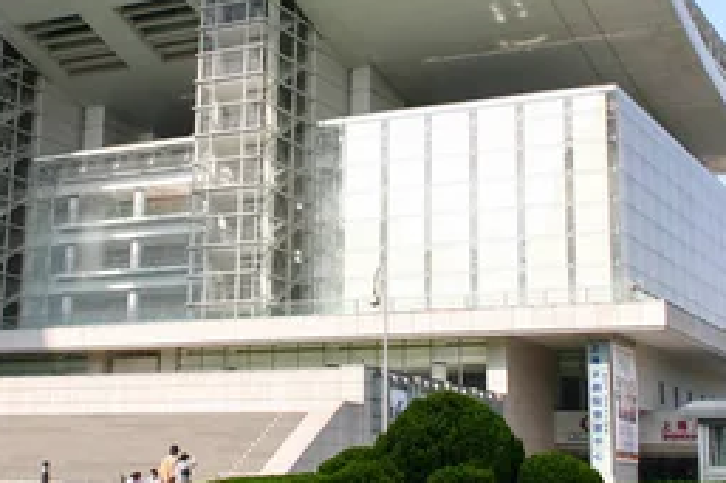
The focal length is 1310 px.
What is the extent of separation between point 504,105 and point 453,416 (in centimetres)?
2857

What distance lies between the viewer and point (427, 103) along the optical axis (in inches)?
2133

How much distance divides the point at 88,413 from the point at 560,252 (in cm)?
1635

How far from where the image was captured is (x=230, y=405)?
4093 centimetres

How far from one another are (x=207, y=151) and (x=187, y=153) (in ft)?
12.2

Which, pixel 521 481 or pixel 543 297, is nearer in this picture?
pixel 521 481

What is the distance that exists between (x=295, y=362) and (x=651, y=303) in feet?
41.3

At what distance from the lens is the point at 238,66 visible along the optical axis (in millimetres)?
46125

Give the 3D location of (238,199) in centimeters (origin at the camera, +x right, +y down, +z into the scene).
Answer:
(-439, -150, 4613)

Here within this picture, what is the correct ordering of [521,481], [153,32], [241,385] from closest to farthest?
[521,481] < [241,385] < [153,32]

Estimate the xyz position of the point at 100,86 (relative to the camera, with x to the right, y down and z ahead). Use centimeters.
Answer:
(-1101, -650, 5415)

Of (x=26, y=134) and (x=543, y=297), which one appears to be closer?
(x=543, y=297)

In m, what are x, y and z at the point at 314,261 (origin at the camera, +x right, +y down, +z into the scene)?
(-1.77, 0.71, 48.13)

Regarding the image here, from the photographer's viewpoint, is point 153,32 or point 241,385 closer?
point 241,385

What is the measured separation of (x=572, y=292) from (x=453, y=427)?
25918 millimetres

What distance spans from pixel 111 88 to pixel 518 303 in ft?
67.6

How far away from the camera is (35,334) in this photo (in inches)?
1924

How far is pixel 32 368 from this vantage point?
50.9m

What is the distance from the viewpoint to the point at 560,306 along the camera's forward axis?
42456 mm

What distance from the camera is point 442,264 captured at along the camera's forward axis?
45.8m

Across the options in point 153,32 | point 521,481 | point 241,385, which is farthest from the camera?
point 153,32

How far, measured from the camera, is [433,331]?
43639 millimetres

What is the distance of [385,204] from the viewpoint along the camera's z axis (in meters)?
46.9
